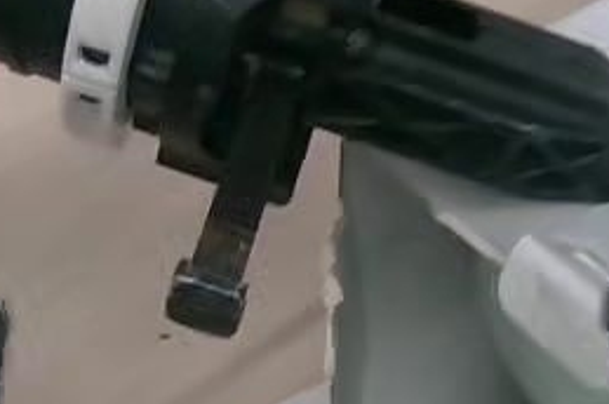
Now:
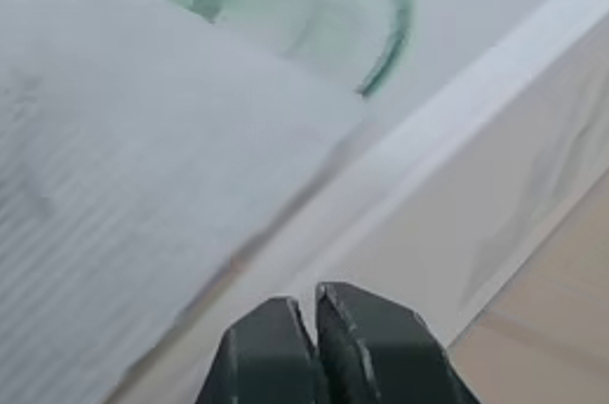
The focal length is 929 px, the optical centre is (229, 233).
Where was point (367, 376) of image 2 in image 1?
on the gripper
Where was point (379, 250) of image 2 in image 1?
out of view
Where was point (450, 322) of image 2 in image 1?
out of view
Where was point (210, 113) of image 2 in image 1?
out of view
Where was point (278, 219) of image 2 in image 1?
out of view
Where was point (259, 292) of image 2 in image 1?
out of view
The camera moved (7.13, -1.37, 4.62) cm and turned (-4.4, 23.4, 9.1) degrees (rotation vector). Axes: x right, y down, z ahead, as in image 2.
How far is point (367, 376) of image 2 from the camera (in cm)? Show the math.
In image 1: it moves with the camera, so can't triangulate
Depth by eye ≈ 7.3 cm
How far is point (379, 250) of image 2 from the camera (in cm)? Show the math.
In image 1: out of view, so can't triangulate
Depth by eye ≈ 14.5 cm
